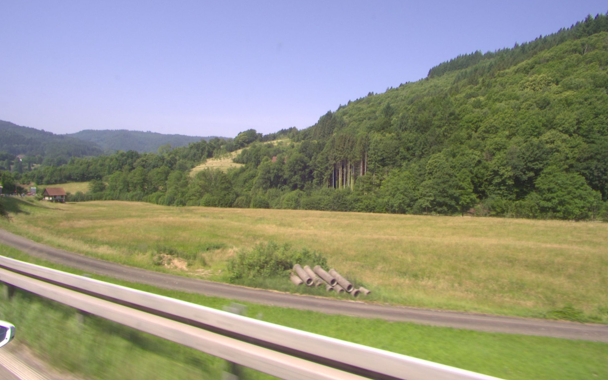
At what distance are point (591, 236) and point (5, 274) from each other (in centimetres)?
8354

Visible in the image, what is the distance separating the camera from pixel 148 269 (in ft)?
92.3

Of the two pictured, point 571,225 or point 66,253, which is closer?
point 66,253

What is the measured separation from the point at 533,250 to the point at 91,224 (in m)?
83.8

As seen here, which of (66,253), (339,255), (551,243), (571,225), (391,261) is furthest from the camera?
(571,225)

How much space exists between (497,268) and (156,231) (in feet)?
190

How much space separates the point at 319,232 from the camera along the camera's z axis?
63.2m

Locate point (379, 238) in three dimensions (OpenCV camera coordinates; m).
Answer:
(12.66, 7.87, 55.52)

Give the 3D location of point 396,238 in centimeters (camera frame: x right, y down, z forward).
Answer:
(1514, 757, 5396)

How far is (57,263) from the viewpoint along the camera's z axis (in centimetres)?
2679

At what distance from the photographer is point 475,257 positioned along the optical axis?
43054 millimetres

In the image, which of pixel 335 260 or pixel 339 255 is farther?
pixel 339 255

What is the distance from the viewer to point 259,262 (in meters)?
27.7

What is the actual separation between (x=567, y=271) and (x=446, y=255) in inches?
509

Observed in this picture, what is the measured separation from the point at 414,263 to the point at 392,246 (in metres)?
7.27

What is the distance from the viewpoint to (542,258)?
1596 inches

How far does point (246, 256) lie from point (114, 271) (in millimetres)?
10442

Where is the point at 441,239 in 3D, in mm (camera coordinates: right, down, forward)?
(22809, 7949, 54479)

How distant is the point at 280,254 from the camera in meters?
29.0

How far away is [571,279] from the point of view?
35.6m

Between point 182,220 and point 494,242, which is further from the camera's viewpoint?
point 182,220

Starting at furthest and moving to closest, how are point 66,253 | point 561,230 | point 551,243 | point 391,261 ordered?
point 561,230
point 551,243
point 391,261
point 66,253

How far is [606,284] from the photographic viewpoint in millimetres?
33218
